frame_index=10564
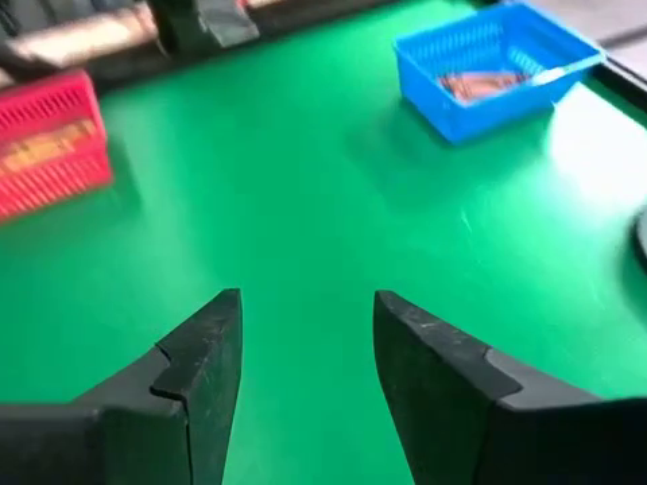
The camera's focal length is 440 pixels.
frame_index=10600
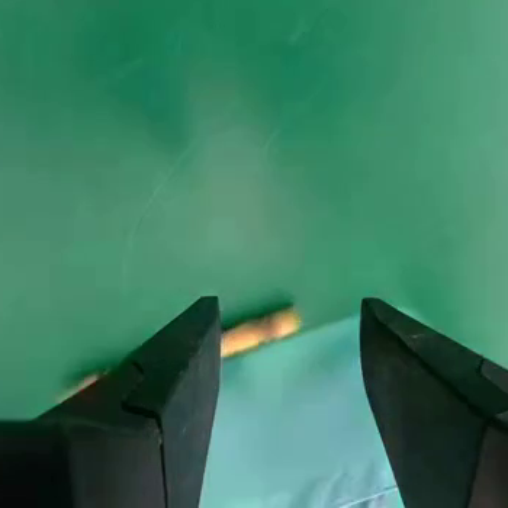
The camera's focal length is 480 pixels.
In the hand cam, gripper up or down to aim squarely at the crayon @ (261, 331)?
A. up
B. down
B
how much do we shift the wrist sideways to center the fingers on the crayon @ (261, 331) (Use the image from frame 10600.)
0.008 metres left.
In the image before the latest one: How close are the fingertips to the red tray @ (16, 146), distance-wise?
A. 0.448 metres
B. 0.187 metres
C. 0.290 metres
A
